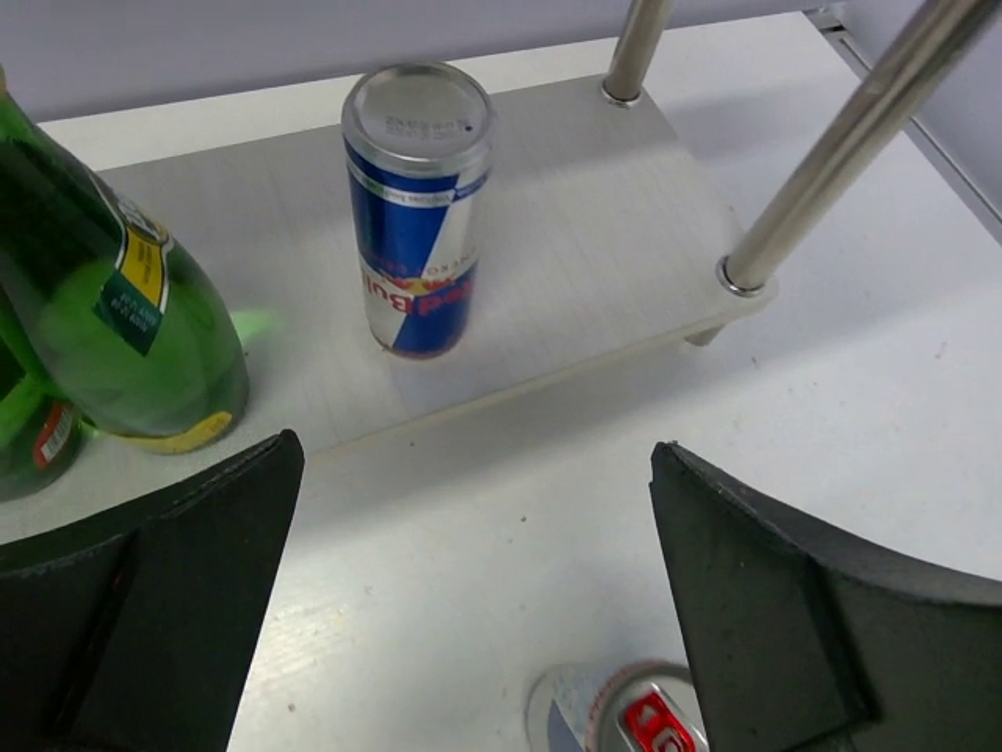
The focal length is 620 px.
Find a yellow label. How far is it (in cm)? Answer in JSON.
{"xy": [204, 431], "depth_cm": 25.7}
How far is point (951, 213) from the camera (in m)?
0.505
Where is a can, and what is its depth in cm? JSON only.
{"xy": [415, 118], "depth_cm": 19.9}
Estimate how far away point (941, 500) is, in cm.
38.9
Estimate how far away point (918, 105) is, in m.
0.241
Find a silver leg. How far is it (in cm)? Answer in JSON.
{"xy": [941, 32], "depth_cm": 21.6}
